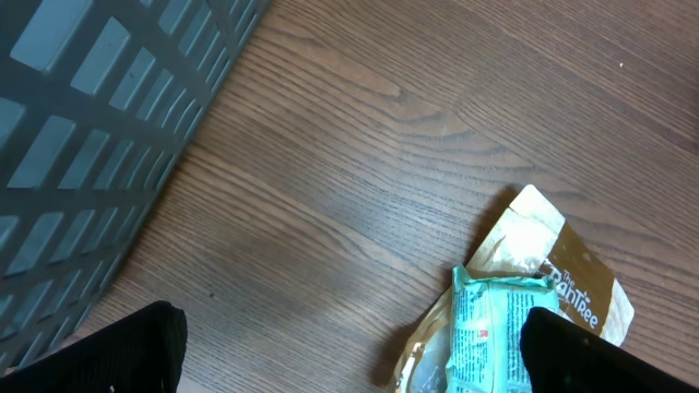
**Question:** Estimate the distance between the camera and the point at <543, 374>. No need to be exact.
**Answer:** I'd estimate 9cm.

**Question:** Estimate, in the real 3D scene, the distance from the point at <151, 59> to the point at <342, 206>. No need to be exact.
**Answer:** They're about 17cm apart.

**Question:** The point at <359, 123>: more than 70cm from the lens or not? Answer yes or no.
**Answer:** no

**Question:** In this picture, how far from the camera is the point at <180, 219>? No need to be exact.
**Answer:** Somewhere near 27cm.

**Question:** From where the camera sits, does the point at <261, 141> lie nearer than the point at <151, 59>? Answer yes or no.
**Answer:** no

